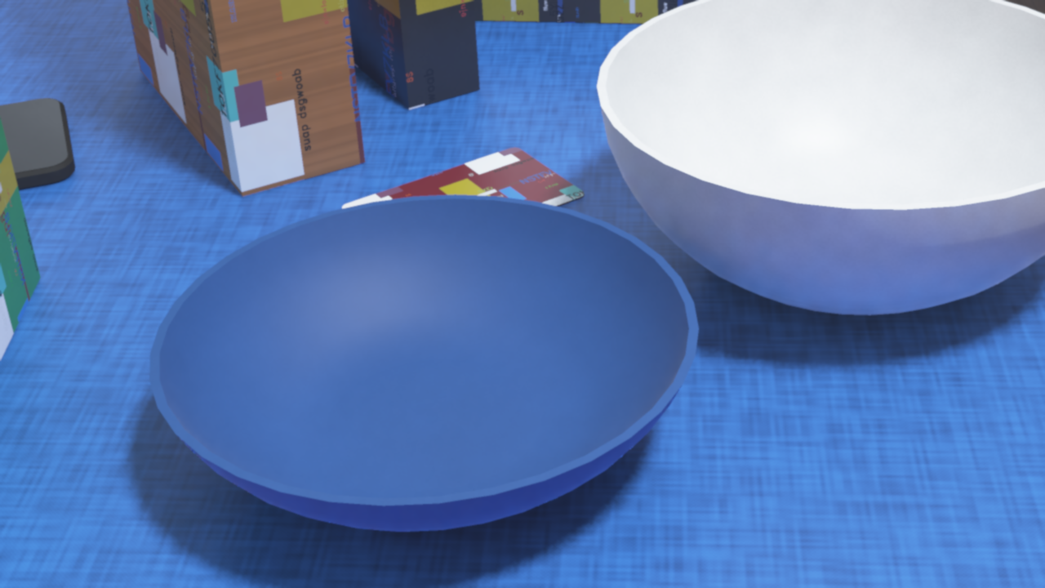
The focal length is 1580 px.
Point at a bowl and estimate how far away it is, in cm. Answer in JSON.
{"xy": [424, 359], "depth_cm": 54.5}
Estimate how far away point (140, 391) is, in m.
0.544
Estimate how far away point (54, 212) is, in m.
0.655
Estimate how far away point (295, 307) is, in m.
0.548
